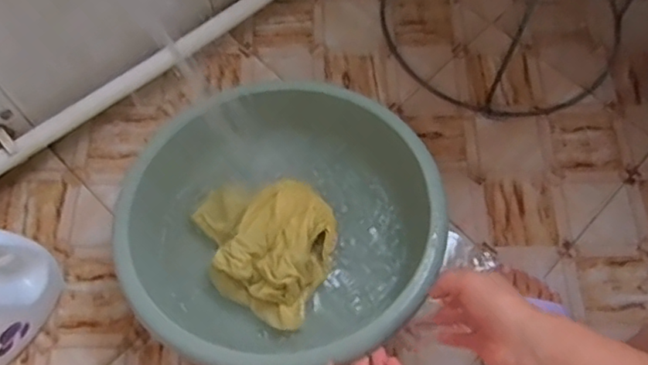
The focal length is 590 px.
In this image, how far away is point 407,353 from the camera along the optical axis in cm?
68.3

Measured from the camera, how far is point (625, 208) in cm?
75.9

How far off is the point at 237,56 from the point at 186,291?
0.368m

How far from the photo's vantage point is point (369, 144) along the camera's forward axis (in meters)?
0.694

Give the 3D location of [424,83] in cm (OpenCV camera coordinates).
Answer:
(14.6, -14.4, 85.0)

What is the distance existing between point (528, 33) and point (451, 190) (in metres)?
0.299

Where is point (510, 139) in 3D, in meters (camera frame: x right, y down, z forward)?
(0.257, -0.059, 0.803)

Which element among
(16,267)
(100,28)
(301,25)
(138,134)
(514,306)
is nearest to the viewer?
(514,306)

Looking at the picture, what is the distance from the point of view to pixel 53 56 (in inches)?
28.12

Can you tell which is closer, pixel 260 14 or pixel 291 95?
pixel 291 95

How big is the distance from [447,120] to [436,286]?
14.31 inches

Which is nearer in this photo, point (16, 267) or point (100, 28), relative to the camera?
point (16, 267)

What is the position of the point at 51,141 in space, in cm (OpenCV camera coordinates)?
(-34.4, -5.2, 76.3)

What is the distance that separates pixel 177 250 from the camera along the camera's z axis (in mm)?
680

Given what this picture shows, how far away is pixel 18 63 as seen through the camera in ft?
2.286

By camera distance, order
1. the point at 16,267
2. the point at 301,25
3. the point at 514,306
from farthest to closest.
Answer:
the point at 301,25
the point at 16,267
the point at 514,306

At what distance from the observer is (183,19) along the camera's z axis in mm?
840

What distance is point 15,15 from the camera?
2.139 ft

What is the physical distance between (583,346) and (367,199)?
1.147 feet

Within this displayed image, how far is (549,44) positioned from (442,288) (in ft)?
1.738

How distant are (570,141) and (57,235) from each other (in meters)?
0.686

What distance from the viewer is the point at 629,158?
0.792 meters

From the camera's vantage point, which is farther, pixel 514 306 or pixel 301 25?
pixel 301 25
